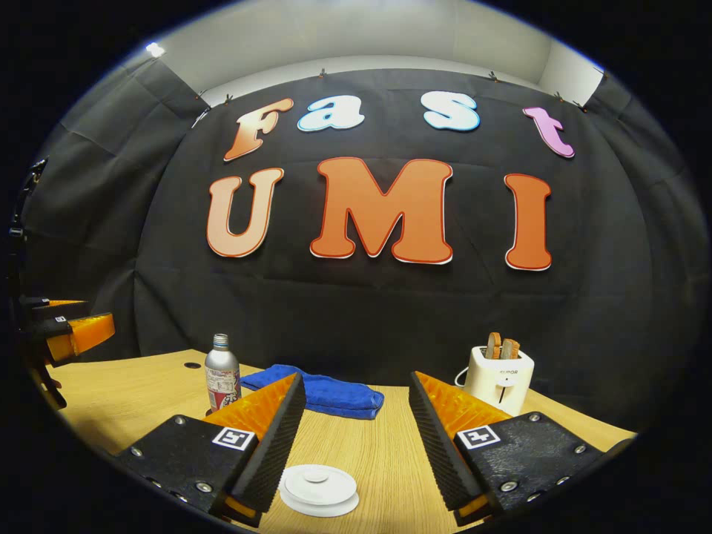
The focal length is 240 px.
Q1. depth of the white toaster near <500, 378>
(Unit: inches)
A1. ~14 inches

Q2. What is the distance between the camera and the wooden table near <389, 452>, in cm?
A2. ~30 centimetres

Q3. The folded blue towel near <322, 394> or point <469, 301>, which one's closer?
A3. the folded blue towel near <322, 394>

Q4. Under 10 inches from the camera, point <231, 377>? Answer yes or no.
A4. no

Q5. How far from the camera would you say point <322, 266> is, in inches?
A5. ~27 inches

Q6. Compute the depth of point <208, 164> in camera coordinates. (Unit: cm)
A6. ~80 centimetres

